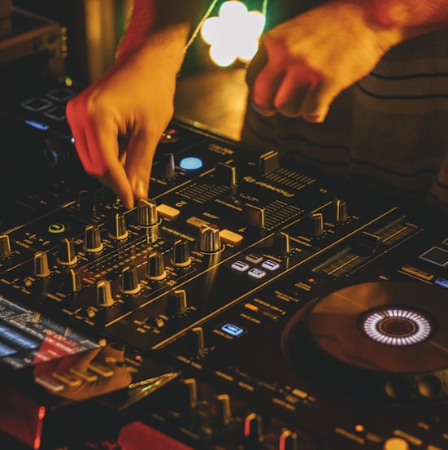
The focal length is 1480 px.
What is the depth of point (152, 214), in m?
1.199
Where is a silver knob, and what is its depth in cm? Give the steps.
Pixel: (210, 238)
Endpoints: (209, 225), (210, 252)
Size in the image = sqrt((210 - 209)^2 + (252 - 225)^2) = 27 px
Physical size: about 2.2 cm
Distance = focal length * physical size / size in the image = 1480 * 2.2 / 27 = 120.6 cm
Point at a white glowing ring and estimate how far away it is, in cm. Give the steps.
Pixel: (399, 318)
Endpoints: (363, 325), (431, 329)
Size in the image = sqrt((431 - 363)^2 + (329 - 325)^2) = 68 px
Physical size: about 4.8 cm
Distance = focal length * physical size / size in the image = 1480 * 4.8 / 68 = 104.5 cm
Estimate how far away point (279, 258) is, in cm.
115.2
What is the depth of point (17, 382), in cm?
100.8
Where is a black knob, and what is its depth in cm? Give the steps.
Pixel: (253, 428)
Endpoints: (252, 412), (254, 443)
Size in the image = sqrt((254 - 252)^2 + (443 - 412)^2) = 31 px
Physical size: about 1.9 cm
Distance = focal length * physical size / size in the image = 1480 * 1.9 / 31 = 90.7 cm
